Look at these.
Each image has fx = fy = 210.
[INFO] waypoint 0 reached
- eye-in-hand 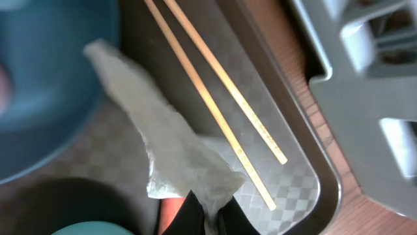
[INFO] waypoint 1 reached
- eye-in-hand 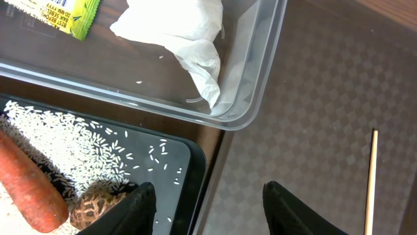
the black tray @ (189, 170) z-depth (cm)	23.0
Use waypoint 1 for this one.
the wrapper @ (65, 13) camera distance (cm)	18.5
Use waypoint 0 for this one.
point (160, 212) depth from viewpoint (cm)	19.2
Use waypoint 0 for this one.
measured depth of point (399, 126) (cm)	14.8
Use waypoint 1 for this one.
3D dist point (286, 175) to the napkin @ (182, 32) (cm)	19.7
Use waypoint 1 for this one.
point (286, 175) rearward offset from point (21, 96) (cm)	5.6
